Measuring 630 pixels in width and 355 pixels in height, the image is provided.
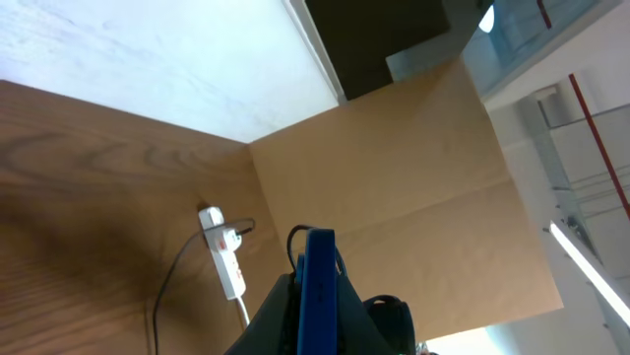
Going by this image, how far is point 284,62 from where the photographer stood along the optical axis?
604mm

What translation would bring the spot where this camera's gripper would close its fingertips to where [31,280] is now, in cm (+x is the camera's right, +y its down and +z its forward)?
(-31.7, 8.1, 25.8)

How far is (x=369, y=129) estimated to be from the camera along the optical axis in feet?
3.410

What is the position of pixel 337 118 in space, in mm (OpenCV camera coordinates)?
(65, -196, 1067)

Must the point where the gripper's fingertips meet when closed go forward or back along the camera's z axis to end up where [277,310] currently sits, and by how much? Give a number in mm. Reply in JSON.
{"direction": "back", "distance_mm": 25}

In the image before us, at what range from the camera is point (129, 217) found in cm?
51.9

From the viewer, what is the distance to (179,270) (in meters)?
0.588

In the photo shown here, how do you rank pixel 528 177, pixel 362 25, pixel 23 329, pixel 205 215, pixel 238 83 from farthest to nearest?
pixel 528 177, pixel 362 25, pixel 205 215, pixel 238 83, pixel 23 329

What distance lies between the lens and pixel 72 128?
1.545ft

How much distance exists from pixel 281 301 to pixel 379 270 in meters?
1.016

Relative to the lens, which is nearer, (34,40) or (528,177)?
(34,40)

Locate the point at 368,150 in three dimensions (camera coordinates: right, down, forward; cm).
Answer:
(16.6, -8.9, 104.0)

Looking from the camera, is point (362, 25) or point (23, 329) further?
point (362, 25)

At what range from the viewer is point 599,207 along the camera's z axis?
259.8cm

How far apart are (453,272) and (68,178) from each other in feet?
3.212

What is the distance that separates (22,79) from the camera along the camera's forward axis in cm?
41.3

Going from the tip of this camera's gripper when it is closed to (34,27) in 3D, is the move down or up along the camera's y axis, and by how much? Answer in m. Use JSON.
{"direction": "up", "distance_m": 0.195}

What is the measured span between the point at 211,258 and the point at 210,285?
6.0cm

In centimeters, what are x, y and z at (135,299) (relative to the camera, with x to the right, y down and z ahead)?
(-27.2, 18.1, 47.4)

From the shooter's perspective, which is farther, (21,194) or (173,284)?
(173,284)

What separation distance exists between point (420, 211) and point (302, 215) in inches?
15.17

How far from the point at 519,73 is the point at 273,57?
2.325m

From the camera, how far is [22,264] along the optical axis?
0.349 m

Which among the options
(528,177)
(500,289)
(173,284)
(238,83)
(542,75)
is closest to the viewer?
(173,284)

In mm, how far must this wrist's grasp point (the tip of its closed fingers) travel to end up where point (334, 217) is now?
977

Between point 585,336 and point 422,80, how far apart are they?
3.438 m

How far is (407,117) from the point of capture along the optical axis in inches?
39.78
